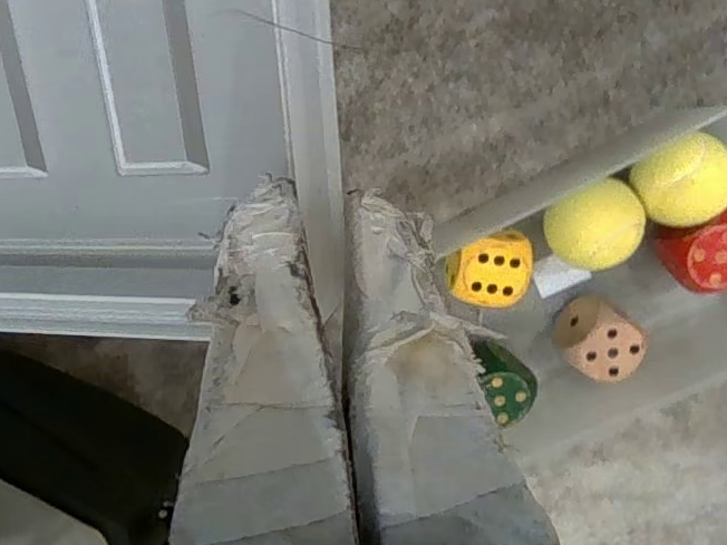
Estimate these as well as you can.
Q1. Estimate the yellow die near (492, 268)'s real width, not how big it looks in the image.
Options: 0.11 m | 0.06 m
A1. 0.06 m

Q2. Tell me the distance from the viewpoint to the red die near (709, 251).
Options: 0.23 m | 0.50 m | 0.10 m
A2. 0.50 m

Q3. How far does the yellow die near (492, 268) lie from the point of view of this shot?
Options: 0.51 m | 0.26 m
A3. 0.51 m

